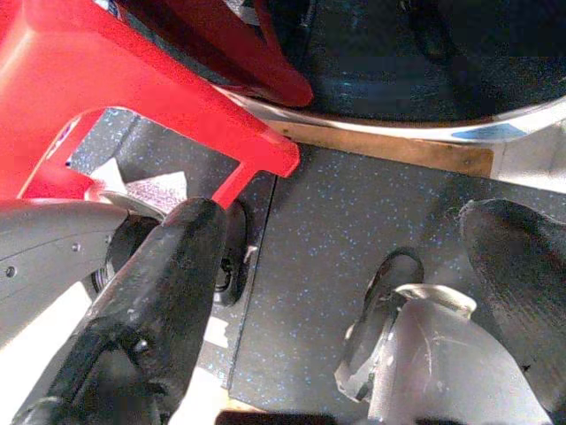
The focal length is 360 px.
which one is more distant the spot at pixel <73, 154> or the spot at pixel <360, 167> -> spot at pixel <73, 154>
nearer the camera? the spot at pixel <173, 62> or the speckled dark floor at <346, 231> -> spot at pixel <173, 62>
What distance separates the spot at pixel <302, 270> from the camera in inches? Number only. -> 24.2
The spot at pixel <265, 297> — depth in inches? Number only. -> 24.8
